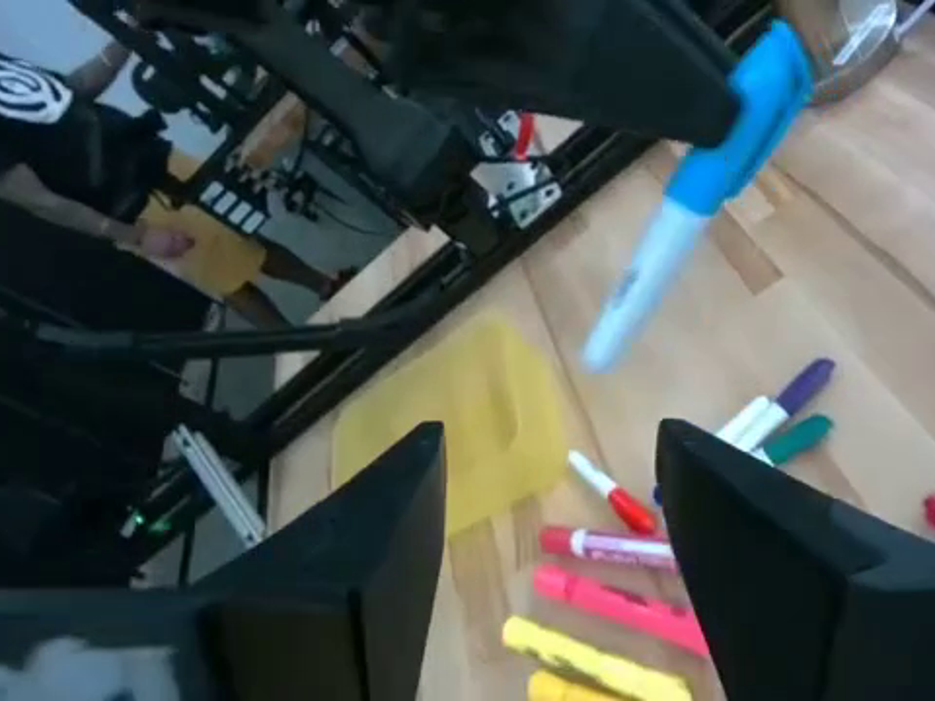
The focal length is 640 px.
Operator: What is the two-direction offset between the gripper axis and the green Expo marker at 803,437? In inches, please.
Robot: Right: 6.0 in, down: 4.3 in
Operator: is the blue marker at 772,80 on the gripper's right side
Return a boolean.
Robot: True
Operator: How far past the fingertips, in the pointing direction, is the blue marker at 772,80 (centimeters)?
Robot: 3.5 cm
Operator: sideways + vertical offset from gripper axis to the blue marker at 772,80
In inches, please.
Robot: Right: 1.6 in, up: 2.4 in
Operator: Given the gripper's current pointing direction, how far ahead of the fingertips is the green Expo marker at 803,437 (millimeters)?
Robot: 207 mm
